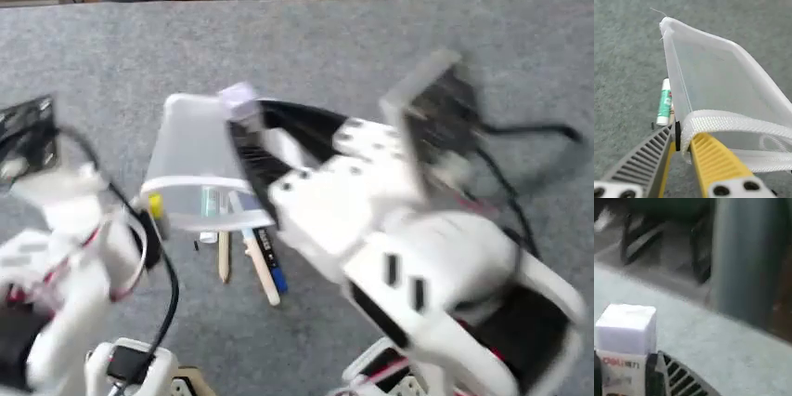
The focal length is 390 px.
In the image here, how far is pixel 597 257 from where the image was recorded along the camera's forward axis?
1.933 meters

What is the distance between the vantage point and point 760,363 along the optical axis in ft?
1.879

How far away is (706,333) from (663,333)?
0.067m

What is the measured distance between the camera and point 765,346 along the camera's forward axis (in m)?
0.601

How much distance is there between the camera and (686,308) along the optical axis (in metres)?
0.667

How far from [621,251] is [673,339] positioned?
1.373m

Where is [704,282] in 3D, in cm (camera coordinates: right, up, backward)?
(5.2, 6.8, -177.5)

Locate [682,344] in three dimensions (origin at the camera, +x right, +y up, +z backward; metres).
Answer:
(-0.016, -0.073, -0.597)

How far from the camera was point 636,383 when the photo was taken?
13.2cm

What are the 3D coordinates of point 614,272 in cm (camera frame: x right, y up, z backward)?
(-15.3, 4.8, -75.0)

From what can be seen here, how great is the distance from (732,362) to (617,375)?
453 mm

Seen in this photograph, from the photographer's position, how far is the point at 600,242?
204.6cm

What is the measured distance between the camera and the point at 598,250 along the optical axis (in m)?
1.988

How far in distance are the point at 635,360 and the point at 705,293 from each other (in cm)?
157.6

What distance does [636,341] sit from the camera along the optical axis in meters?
0.126

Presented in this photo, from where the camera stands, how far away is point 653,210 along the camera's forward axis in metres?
1.646
